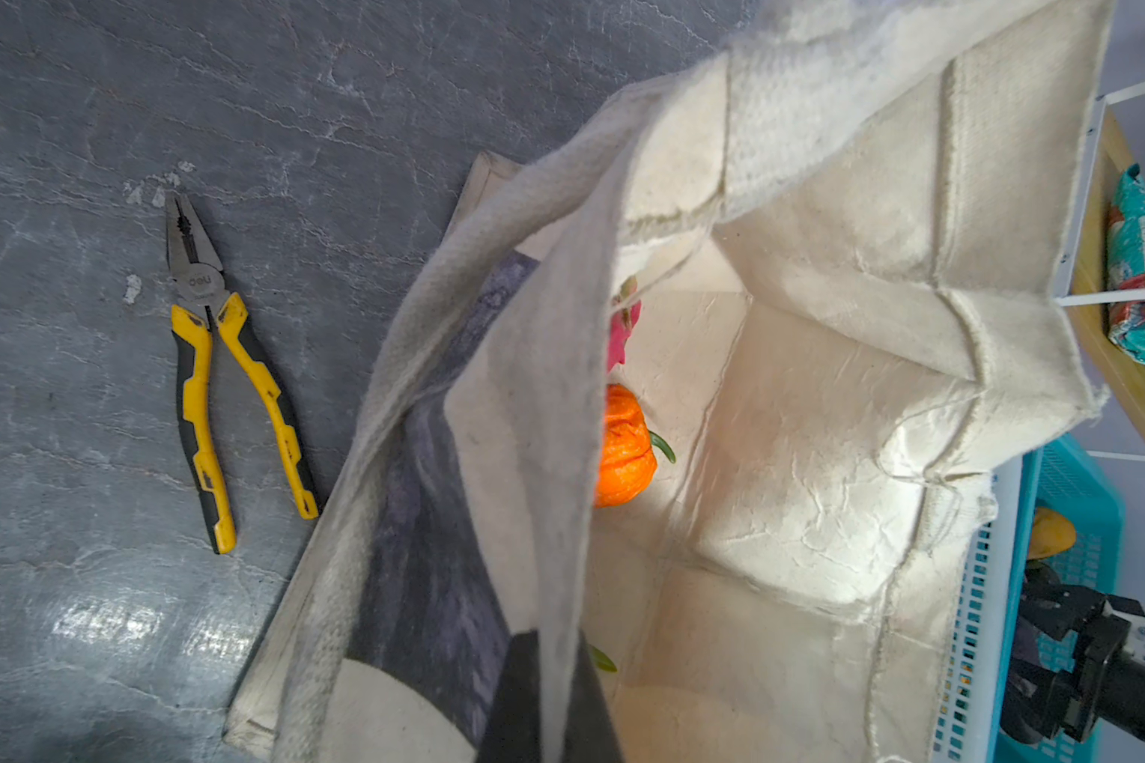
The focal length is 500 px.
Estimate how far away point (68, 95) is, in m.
0.255
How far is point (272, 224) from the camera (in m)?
0.295
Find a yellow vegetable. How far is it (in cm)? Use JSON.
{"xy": [1055, 534], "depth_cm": 61.3}
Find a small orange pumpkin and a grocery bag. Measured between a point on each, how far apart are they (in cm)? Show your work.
Small orange pumpkin: at (626, 466), depth: about 31.1 cm
Grocery bag: at (795, 553), depth: about 29.4 cm
Offset across the image: about 10.5 cm
Depth offset = 31.1 - 29.4 = 1.7 cm
Total distance = sqrt(offset across the image^2 + depth offset^2) = sqrt(10.5^2 + 1.7^2) = 10.6 cm
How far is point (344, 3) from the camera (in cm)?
31.6
